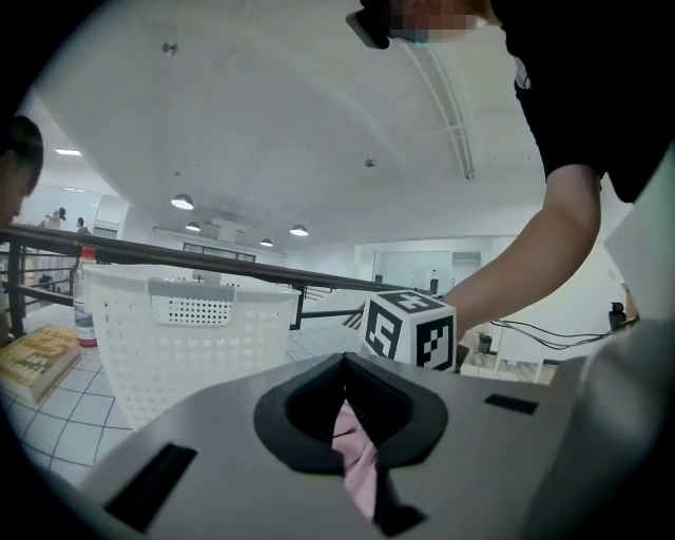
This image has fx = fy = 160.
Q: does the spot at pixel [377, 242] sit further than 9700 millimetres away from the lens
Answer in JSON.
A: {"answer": false}
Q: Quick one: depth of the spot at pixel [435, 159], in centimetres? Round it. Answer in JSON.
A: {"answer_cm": 250}
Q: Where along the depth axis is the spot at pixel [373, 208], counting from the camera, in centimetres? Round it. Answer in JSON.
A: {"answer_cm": 407}
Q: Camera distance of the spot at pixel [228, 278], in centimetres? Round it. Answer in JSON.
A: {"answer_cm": 40}
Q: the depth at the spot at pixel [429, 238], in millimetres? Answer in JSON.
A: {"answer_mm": 3158}
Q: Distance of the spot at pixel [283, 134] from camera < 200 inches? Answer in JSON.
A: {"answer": true}
